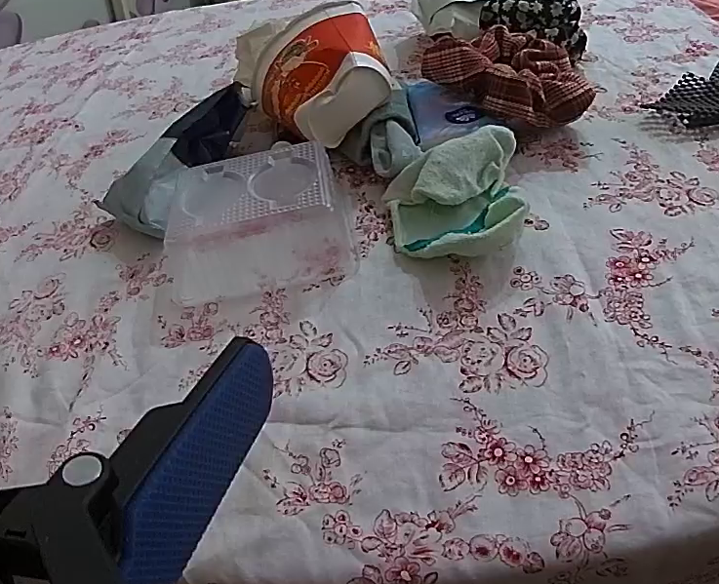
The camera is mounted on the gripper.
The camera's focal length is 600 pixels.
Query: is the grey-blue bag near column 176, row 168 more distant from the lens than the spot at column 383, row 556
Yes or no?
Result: Yes
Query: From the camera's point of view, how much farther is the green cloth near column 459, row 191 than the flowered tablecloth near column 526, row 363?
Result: 5.2 centimeters
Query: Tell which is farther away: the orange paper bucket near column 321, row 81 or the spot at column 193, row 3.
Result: The spot at column 193, row 3
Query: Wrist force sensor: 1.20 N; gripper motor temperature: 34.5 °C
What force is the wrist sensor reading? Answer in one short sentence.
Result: The wrist force sensor reads 1.20 N.
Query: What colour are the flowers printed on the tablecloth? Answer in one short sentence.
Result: The printed flowers are pinkish red.
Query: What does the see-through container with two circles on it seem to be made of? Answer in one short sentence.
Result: It seems to be made of clear plastic.
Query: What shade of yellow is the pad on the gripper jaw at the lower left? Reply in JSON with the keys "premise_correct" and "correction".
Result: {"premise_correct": false, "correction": "The pad on the gripper jaw is blue, not yellow."}
